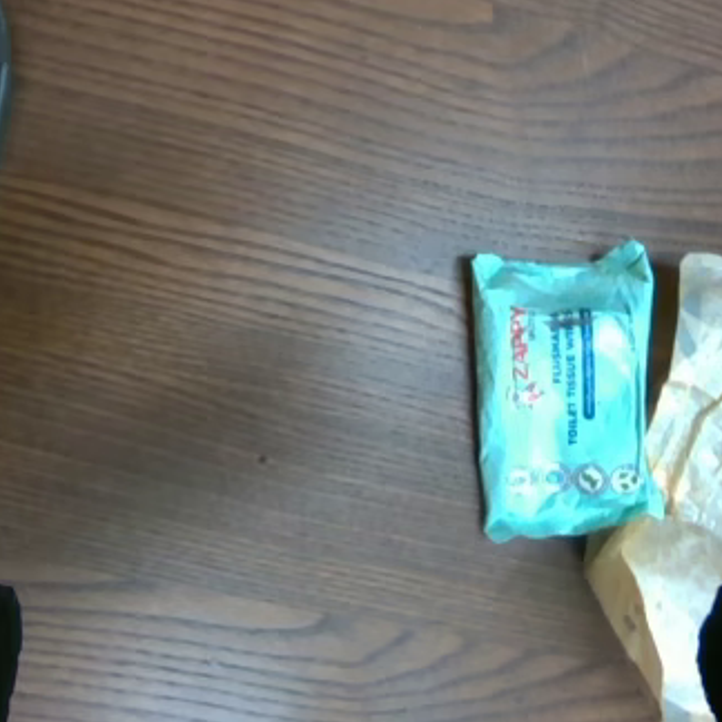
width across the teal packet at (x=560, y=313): 7 centimetres
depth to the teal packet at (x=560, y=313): 31 centimetres
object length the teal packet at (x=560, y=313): 12 centimetres
